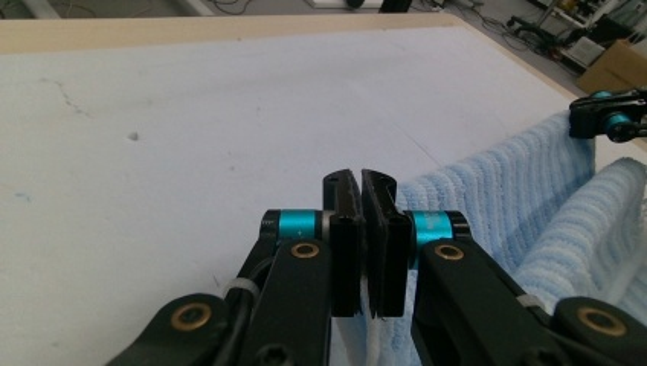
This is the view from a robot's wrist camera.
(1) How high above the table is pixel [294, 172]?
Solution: approximately 0 mm
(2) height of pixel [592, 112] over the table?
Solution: approximately 73 mm
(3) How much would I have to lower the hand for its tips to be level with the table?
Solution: approximately 69 mm
